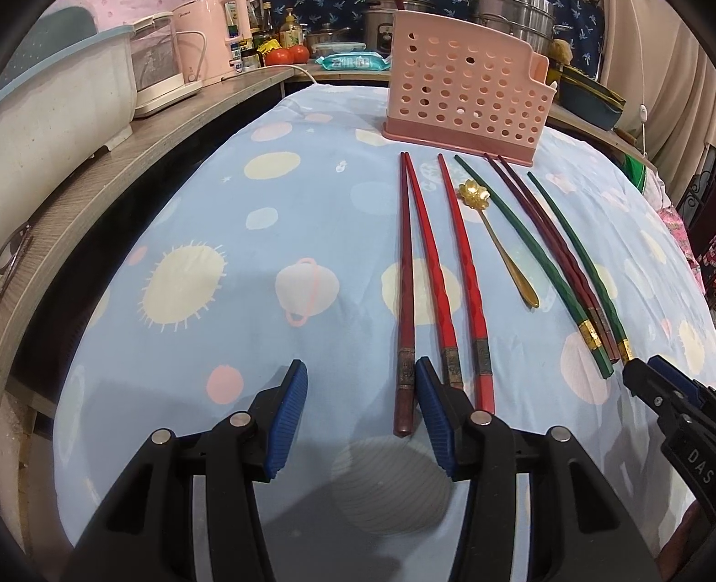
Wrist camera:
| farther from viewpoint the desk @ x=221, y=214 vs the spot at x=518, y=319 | The desk @ x=221, y=214 |
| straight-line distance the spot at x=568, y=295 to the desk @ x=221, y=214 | 255 mm |
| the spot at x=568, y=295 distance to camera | 149 mm |
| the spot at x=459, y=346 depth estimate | 133 mm |
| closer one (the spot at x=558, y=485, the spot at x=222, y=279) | The spot at x=558, y=485 |
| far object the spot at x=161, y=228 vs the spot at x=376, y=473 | The spot at x=161, y=228 |
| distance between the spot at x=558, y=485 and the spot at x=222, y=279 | 180 mm |
